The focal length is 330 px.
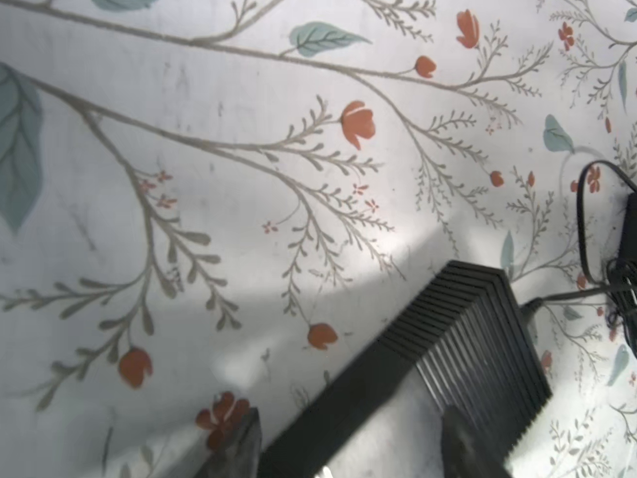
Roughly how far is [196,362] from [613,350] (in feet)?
0.868

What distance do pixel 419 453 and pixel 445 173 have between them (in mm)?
102

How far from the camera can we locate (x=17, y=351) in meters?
0.089

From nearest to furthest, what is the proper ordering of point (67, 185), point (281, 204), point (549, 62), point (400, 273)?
1. point (67, 185)
2. point (281, 204)
3. point (400, 273)
4. point (549, 62)

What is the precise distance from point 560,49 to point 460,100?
0.285 feet

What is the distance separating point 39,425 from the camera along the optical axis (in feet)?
0.298

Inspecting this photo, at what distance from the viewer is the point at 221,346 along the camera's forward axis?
10.7cm

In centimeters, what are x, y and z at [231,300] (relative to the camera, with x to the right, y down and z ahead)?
(-2.7, 1.8, 10.8)

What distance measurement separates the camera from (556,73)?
0.171 m

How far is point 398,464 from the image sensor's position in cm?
10.2

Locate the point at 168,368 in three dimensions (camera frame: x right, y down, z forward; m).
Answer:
(-0.043, 0.035, 0.102)

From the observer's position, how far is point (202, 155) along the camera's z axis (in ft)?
0.338

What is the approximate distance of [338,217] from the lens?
12.1 centimetres

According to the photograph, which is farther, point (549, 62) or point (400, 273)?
point (549, 62)

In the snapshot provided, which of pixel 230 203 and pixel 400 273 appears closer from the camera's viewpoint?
pixel 230 203

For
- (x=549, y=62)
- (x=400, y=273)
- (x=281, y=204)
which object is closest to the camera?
(x=281, y=204)

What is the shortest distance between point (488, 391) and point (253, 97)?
12.8 centimetres

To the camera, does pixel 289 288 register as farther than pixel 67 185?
Yes

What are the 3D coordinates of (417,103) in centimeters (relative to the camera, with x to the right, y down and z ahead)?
(4.2, -5.3, 13.4)

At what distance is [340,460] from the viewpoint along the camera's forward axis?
9.4 centimetres

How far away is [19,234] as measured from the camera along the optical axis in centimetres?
8.8

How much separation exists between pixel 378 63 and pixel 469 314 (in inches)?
3.72

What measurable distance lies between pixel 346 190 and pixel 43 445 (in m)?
0.108
